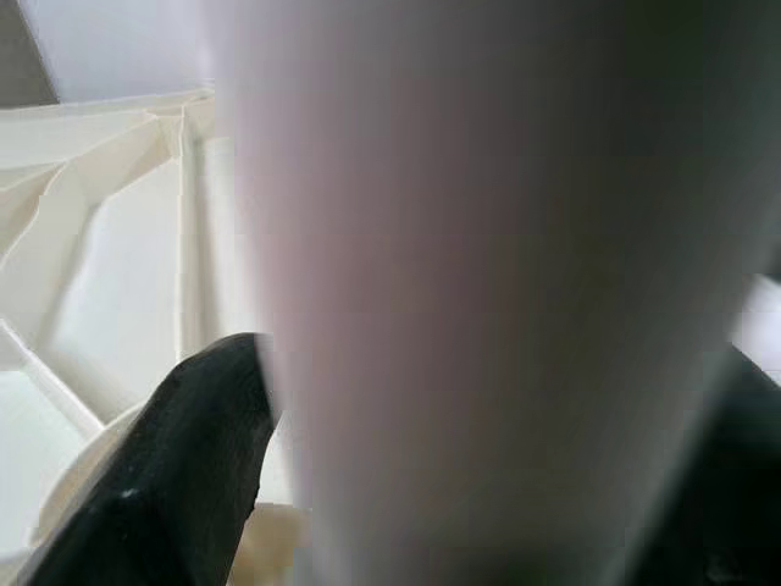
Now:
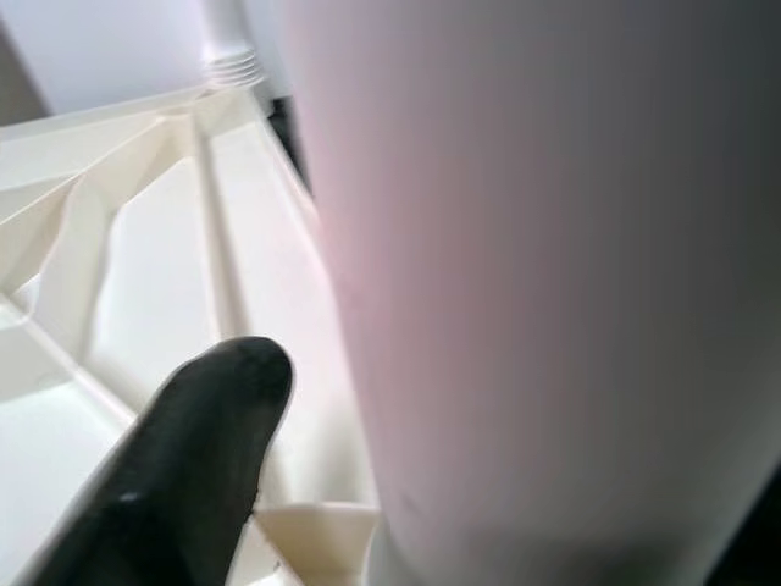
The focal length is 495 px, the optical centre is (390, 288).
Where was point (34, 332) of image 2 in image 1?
out of view
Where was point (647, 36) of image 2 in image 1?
out of view
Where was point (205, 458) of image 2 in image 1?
on the gripper
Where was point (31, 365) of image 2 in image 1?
out of view
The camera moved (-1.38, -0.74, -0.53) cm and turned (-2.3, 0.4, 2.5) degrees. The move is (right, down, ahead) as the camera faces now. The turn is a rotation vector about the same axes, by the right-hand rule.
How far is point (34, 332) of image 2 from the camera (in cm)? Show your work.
Match in image 1: out of view, so can't triangulate
Depth by eye ≈ 20.6 cm
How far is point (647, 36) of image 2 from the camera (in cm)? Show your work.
Match in image 1: out of view, so can't triangulate
Depth by eye ≈ 6.1 cm
